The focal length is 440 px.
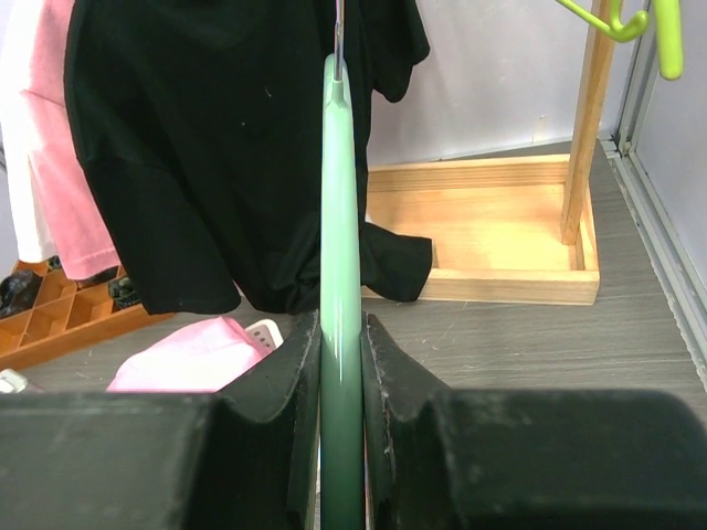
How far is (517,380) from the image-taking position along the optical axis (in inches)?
20.11

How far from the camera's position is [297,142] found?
1.622ft

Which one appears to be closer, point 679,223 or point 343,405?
point 343,405

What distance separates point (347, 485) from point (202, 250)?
384mm

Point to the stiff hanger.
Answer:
[340,188]

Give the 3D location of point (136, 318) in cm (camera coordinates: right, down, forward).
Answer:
(-34.7, 8.0, 70.9)

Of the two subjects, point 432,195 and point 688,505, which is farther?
point 432,195

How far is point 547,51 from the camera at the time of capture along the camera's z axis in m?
0.657

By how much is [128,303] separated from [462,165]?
1.920 ft

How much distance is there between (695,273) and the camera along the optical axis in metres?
0.559

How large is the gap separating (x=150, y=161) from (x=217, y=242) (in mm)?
118

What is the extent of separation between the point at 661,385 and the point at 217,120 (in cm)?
54.4

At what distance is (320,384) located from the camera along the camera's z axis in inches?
4.51

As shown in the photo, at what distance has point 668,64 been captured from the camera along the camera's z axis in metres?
0.221

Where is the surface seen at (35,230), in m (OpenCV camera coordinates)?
(-0.276, -0.035, 0.380)

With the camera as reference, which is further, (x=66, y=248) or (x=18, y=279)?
(x=18, y=279)

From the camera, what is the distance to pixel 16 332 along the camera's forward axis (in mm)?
760

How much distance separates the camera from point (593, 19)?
0.260m
